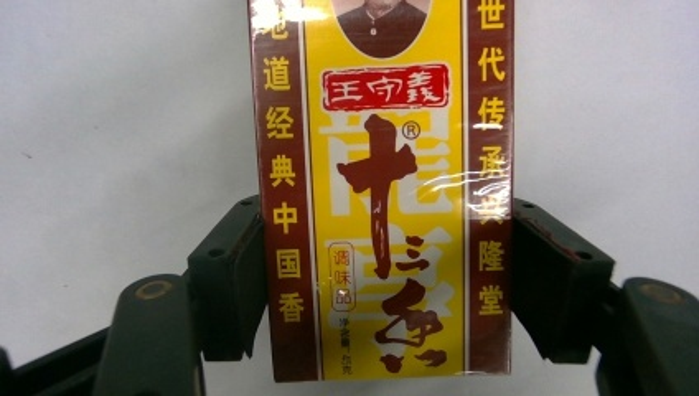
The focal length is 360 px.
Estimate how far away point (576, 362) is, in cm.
6.8
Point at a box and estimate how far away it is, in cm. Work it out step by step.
Pixel: (381, 73)
Opposite edges: (261, 190), (510, 190)
Span in the image = 510 - 261 = 249 px
True span ≈ 5.2 cm
Distance = focal length · true span / span in the image = 360 · 5.2 / 249 = 7.5 cm
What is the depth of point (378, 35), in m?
0.072
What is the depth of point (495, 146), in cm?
7.4
